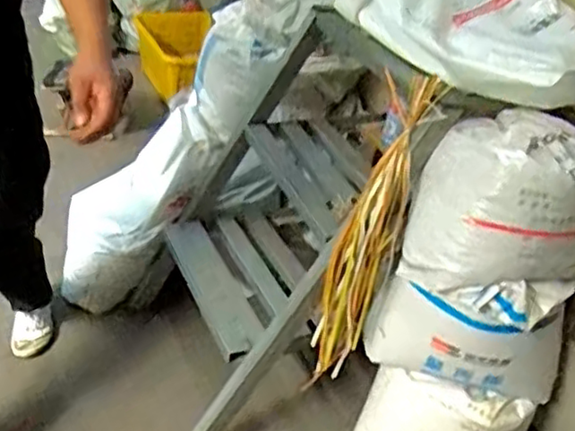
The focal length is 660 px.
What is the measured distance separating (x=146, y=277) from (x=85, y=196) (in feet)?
0.985

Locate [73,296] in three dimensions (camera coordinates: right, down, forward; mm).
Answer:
(-578, 218, 1761)

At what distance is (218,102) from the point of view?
6.014 feet

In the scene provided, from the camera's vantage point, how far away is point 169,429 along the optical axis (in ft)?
5.082

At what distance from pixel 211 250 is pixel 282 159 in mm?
314

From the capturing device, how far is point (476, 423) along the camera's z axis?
130.1 cm

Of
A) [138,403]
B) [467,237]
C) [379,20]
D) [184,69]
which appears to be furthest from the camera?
[184,69]

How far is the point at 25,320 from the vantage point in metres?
1.620

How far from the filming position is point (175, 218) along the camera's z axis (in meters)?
1.711

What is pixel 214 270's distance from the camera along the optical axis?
1.798 metres

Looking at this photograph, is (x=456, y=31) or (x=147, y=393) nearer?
(x=456, y=31)

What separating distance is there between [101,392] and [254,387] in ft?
1.389

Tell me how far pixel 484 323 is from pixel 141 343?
0.880 metres

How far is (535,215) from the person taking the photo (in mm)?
1123

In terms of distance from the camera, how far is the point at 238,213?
177.5 centimetres

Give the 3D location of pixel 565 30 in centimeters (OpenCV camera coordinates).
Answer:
(51.9, -34.6, 123.7)

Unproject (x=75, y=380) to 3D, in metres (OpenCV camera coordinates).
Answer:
(-0.514, 0.399, 1.589)

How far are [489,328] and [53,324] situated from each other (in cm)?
107.0

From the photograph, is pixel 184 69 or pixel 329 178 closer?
pixel 329 178

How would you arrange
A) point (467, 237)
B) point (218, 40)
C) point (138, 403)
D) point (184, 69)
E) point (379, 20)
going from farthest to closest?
1. point (184, 69)
2. point (218, 40)
3. point (138, 403)
4. point (379, 20)
5. point (467, 237)

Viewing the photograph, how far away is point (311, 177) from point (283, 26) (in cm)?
41.6

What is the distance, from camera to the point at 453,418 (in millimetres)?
1334

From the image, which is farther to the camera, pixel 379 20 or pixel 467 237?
pixel 379 20
